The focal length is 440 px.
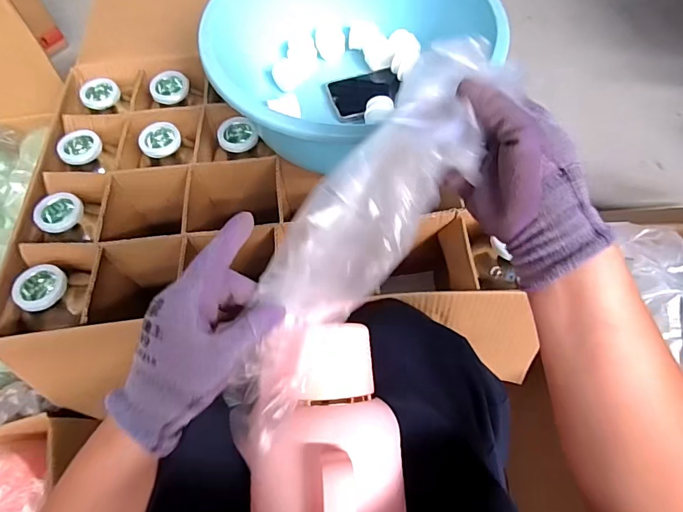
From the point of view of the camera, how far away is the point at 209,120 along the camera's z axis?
0.65 meters

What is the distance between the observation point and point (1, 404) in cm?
54.9

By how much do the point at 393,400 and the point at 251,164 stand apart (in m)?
0.38

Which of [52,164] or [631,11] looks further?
[631,11]

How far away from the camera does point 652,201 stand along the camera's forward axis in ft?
3.65

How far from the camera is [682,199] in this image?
1073mm

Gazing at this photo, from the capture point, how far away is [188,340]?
0.29m

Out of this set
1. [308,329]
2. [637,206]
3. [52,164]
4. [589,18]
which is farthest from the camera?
[589,18]

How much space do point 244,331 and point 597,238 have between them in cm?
23.6

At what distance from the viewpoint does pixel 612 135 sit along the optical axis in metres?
1.19

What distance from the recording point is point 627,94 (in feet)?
4.35

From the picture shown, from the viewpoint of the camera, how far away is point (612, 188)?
3.826ft

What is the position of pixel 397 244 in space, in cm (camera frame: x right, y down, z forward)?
(3.6, -0.7, 27.7)

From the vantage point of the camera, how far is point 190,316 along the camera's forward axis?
29.0cm

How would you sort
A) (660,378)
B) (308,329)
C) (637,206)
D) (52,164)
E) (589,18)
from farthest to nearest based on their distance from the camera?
(589,18) > (637,206) > (52,164) > (308,329) > (660,378)

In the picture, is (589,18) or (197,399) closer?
(197,399)

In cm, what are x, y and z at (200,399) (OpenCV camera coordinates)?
(-9.4, 9.5, 29.1)

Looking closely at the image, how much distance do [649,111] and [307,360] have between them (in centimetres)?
132.7

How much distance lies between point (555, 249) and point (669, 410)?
0.11m

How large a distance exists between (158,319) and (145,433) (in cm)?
7.1

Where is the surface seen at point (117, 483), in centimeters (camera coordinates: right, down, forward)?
(-14.4, 14.6, 28.0)

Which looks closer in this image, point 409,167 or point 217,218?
point 409,167

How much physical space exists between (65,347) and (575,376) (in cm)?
64.5
